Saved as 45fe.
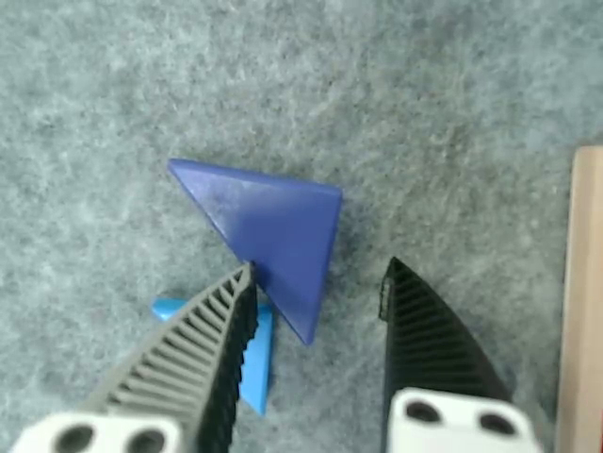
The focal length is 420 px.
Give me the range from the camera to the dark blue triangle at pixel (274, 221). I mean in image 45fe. The camera is 10.6 centimeters from the dark blue triangle at pixel (274, 221).
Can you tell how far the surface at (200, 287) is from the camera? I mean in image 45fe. About 11.7 centimeters from the camera.
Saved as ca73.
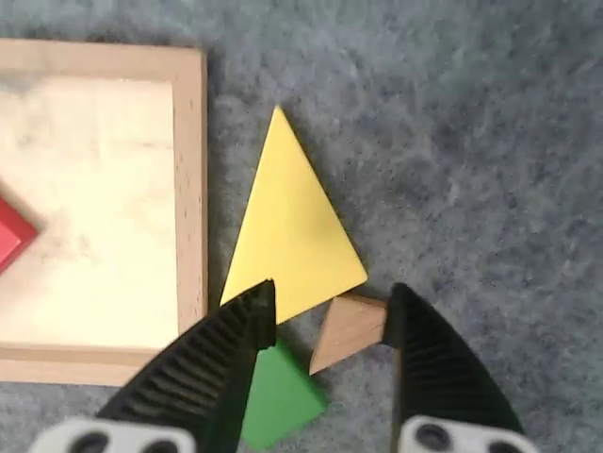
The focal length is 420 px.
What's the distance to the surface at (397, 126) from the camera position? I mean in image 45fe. 11.1 centimeters.
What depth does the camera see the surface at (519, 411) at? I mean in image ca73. Looks like 17.6 centimeters.
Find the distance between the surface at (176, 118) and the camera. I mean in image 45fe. Its depth is about 10.8 centimeters.
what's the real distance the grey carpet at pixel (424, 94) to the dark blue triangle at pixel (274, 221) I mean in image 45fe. 5.0 centimeters
